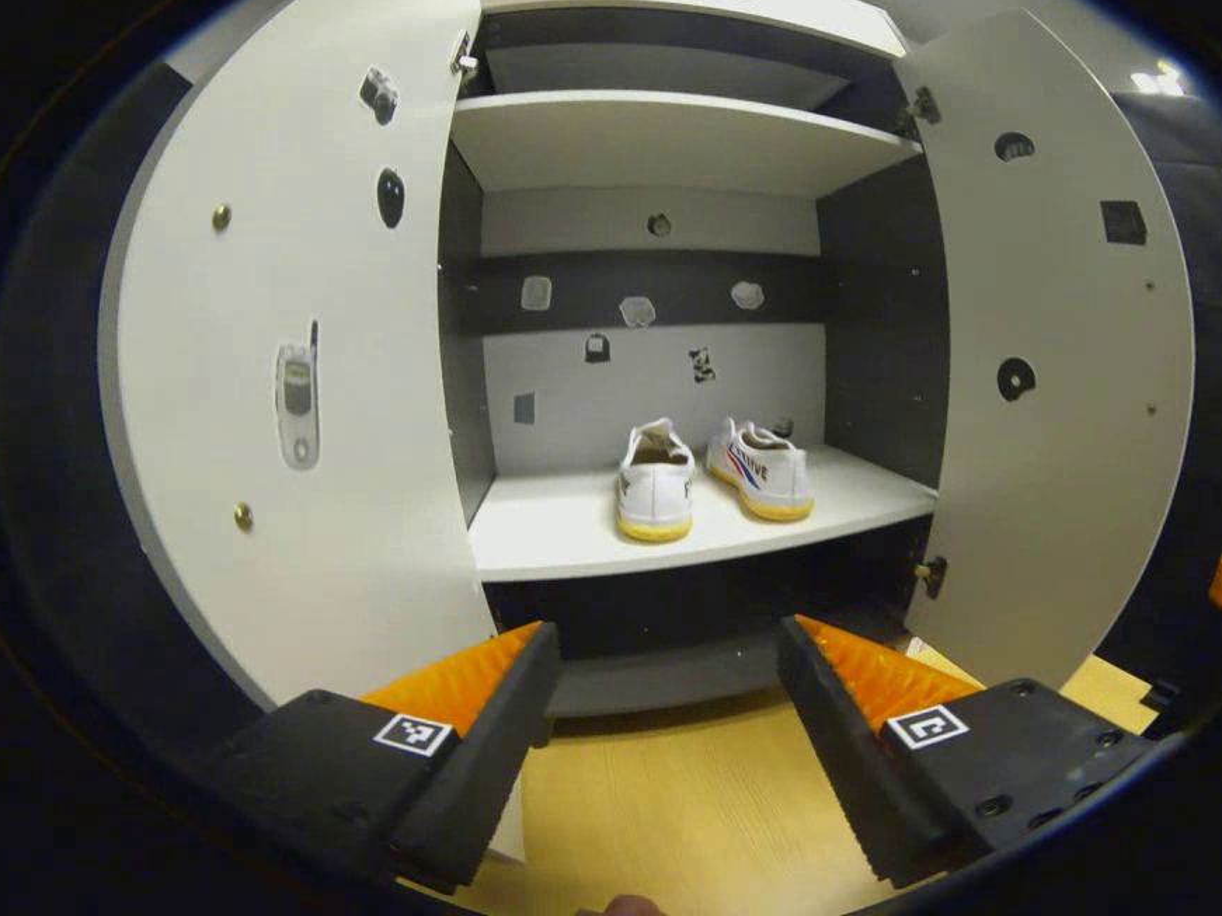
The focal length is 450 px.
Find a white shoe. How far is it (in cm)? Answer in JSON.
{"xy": [662, 497], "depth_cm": 36.8}
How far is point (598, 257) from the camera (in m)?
0.560
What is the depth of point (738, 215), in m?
0.584
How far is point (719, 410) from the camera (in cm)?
62.5
